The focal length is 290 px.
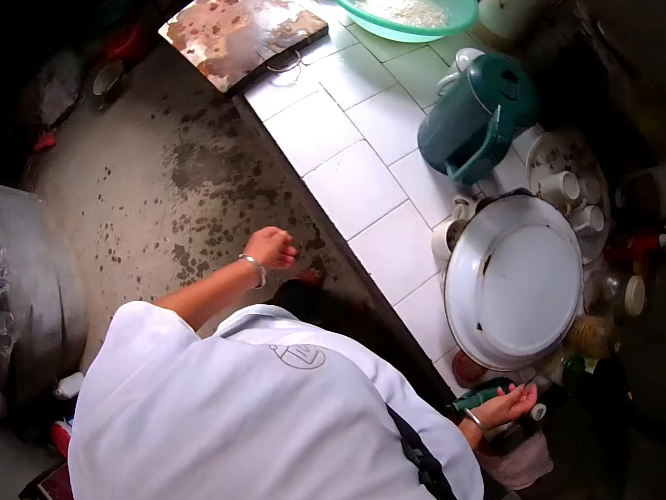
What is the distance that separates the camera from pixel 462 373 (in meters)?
0.525

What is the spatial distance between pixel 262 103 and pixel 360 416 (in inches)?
23.42

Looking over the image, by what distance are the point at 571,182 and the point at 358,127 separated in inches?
19.43

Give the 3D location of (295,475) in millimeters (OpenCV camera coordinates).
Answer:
(-24, 126, 127)

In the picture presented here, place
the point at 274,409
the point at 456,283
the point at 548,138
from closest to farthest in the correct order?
the point at 274,409 → the point at 456,283 → the point at 548,138

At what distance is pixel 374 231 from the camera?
21.55 inches

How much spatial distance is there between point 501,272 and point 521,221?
0.101 metres

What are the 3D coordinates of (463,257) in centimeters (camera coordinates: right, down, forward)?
(21.6, 1.2, 45.1)

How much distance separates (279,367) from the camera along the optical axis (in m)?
0.182

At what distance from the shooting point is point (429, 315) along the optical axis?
53.9cm

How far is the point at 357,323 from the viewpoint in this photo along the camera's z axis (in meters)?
1.279

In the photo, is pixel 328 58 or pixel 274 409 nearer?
pixel 274 409

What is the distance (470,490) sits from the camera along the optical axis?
0.189m

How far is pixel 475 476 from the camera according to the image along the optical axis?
20.2 cm

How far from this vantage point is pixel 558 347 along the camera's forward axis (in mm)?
467

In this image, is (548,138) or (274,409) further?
(548,138)

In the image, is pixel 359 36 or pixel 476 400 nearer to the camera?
pixel 476 400

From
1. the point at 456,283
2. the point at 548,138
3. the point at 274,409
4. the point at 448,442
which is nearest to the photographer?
the point at 274,409

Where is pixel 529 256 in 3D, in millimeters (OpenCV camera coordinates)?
(341, 12, 427)

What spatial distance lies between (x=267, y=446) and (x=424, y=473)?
0.125m

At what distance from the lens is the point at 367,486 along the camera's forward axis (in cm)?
13.3

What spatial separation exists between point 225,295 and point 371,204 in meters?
0.312

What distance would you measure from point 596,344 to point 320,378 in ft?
2.034
